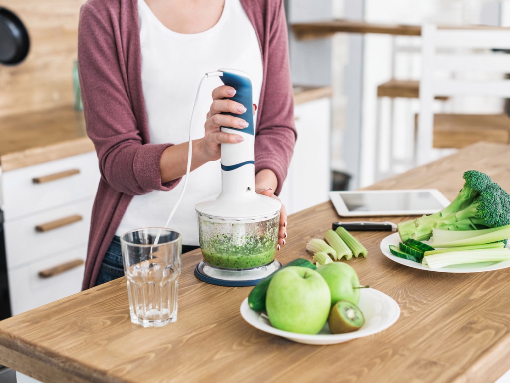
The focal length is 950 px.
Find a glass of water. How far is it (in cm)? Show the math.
Position in the image: (152, 275)
Opposite edges: (151, 228), (154, 325)
Apparent span = √((154 − 151)² + (325 − 228)²) = 97 px
Real span ≈ 13.2 cm
Depth = focal length × real span / apparent span = 950 × 13.2 / 97 = 129.3 cm
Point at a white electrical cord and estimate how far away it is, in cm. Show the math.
Position in the image: (189, 153)
Opposite edges: (151, 252), (209, 72)
Apparent span = √((209 − 151)² + (252 − 72)²) = 189 px
Real span ≈ 26.9 cm
Depth = focal length × real span / apparent span = 950 × 26.9 / 189 = 135.2 cm
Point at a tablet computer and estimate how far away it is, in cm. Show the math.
Position in the image: (387, 202)
Opposite edges: (332, 202), (448, 201)
Apparent span = √((448 − 332)² + (202 − 201)²) = 116 px
Real span ≈ 21.9 cm
Depth = focal length × real span / apparent span = 950 × 21.9 / 116 = 179.4 cm
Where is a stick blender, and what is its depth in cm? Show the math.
Position in the image: (237, 209)
Opposite edges: (236, 285), (240, 72)
Apparent span = √((240 − 236)² + (285 − 72)²) = 213 px
Real span ≈ 31.0 cm
Depth = focal length × real span / apparent span = 950 × 31.0 / 213 = 138.3 cm
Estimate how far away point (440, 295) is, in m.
1.363
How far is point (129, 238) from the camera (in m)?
1.286
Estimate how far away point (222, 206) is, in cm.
136.8
